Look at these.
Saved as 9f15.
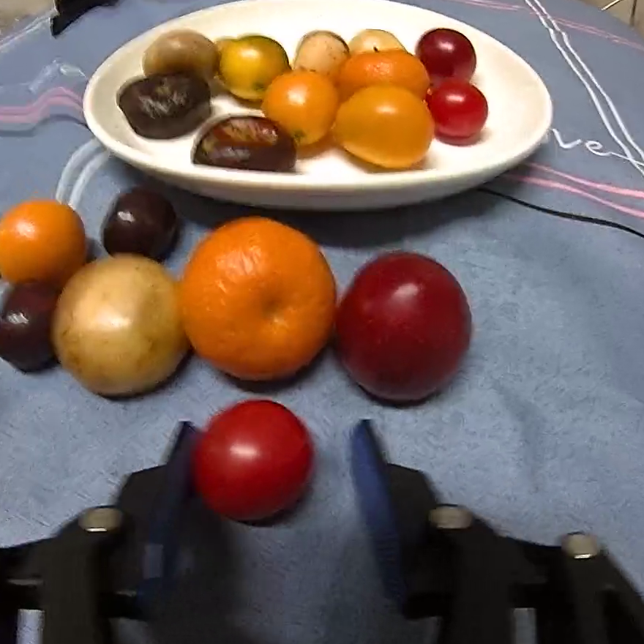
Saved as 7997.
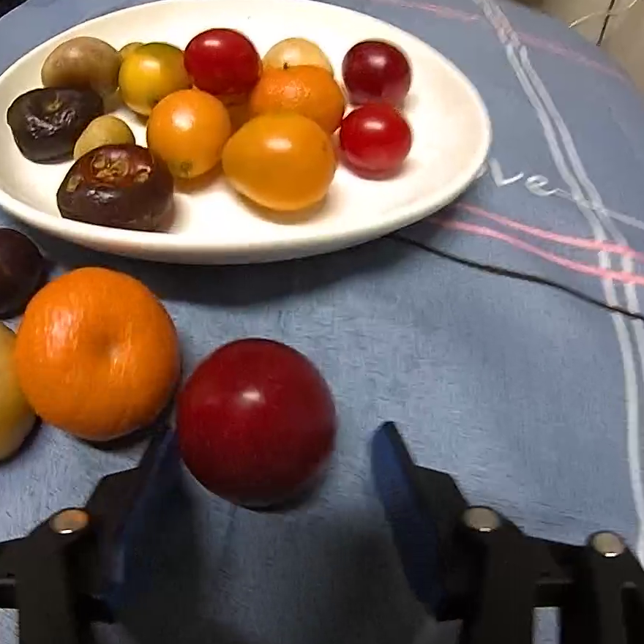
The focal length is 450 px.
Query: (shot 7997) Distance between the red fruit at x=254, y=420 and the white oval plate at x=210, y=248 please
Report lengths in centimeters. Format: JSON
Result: {"estimate_cm": 5.1}
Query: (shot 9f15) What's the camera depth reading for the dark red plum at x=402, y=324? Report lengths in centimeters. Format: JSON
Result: {"estimate_cm": 11.2}
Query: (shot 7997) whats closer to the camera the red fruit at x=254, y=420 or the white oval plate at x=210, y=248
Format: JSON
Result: {"estimate": "red fruit"}
